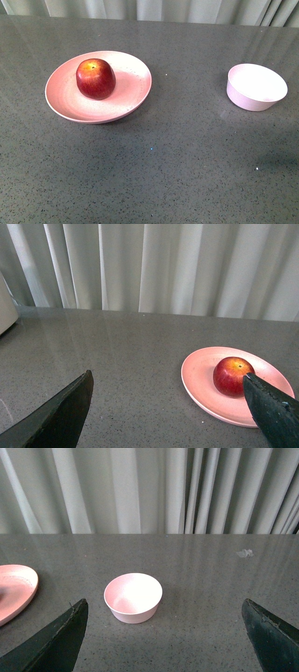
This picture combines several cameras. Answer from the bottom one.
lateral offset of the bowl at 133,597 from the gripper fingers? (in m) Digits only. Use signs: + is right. -0.047
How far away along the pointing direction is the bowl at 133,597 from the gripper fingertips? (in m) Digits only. 0.257
